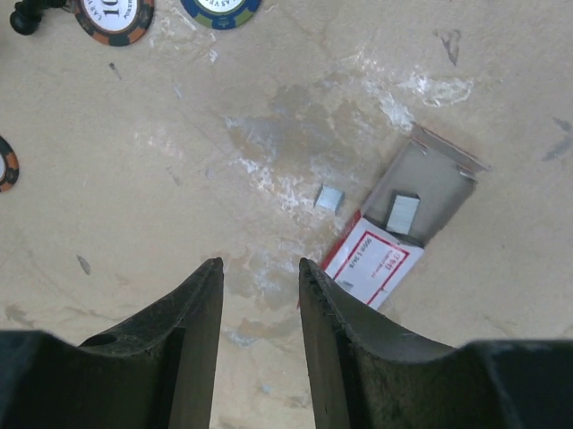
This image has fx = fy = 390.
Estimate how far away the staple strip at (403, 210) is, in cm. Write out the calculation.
Real span ≈ 2.0 cm
Opposite edges: (396, 232), (408, 196)
Span in the image = √((408 - 396)² + (232 - 196)²) = 38 px
Distance = focal length × real span / span in the image = 390 × 2.0 / 38 = 20.5 cm
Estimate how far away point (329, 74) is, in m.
0.18
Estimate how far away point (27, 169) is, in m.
0.22
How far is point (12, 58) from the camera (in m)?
0.20
